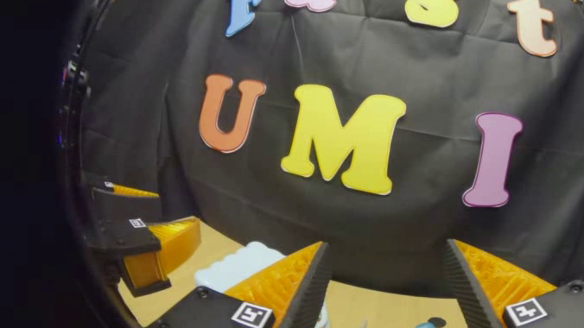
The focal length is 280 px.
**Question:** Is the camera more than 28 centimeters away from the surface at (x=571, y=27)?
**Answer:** Yes.

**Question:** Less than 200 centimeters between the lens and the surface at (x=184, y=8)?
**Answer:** Yes.

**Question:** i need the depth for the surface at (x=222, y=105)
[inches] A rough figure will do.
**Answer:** 44 inches from the camera.

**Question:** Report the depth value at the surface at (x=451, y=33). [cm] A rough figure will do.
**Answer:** 69 centimeters from the camera.

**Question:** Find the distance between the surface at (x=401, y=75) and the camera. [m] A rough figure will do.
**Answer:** That's 0.76 meters.

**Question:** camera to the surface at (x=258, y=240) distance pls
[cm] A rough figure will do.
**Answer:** Close to 100 centimeters.

